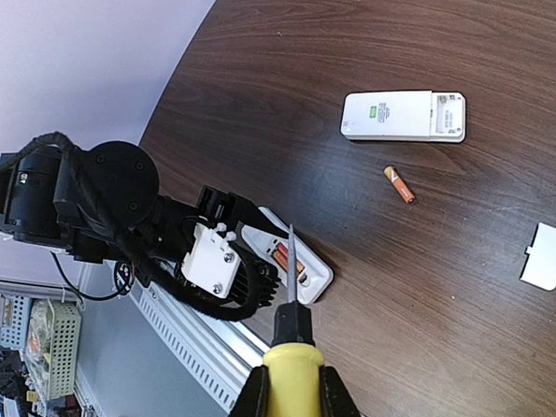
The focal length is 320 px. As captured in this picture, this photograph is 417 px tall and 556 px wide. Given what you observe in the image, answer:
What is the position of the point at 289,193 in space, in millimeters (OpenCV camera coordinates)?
(14, -19, 391)

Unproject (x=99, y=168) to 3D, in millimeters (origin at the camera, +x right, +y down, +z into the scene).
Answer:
(-113, -25, 179)

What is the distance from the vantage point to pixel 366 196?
331 millimetres

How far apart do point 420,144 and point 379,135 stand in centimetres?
4.6

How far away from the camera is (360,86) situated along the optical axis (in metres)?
0.365

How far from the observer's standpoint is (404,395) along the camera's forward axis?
0.260m

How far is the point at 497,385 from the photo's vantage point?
0.692ft

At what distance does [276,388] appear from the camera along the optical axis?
7.5 cm

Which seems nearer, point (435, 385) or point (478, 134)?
point (435, 385)

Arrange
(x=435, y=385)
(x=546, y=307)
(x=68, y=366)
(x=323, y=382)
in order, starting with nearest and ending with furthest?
(x=323, y=382), (x=546, y=307), (x=435, y=385), (x=68, y=366)

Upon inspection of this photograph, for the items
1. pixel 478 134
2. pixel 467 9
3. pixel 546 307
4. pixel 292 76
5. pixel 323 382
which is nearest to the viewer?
pixel 323 382

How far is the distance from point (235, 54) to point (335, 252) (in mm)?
399

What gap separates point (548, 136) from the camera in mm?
227

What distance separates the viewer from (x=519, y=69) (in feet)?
0.827

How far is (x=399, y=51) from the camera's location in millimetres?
341

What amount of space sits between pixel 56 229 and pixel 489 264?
379 mm

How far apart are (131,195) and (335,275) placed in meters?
0.227

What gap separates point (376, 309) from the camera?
0.299 m

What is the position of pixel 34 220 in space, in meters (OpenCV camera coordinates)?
(-0.195, 0.009, 0.201)

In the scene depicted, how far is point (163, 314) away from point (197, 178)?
0.761 feet

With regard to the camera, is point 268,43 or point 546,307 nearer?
point 546,307

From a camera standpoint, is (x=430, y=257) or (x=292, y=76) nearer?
(x=430, y=257)

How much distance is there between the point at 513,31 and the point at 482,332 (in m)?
0.335
